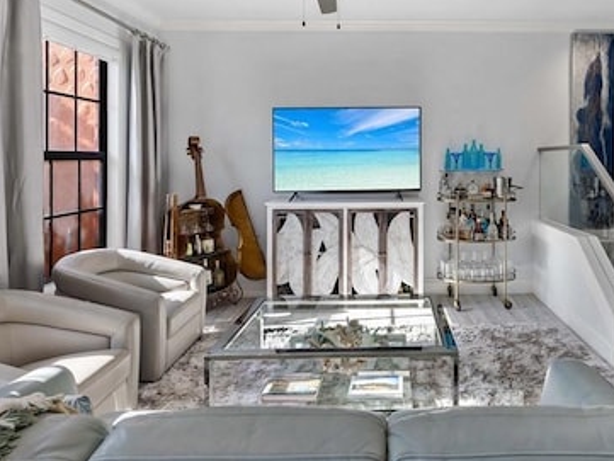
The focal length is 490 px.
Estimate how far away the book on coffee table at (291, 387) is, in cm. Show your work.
Edge pixels: (262, 389), (319, 389)
True span ≈ 26.1 cm
Span in the image = 319 − 262 = 57 px
Depth = focal length × true span / span in the image = 490 × 26.1 / 57 = 224.4 cm
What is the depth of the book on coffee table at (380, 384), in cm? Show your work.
Edge pixels: (349, 385), (404, 385)
True span ≈ 26.1 cm
Span in the image = 404 − 349 = 55 px
Depth = focal length × true span / span in the image = 490 × 26.1 / 55 = 232.5 cm
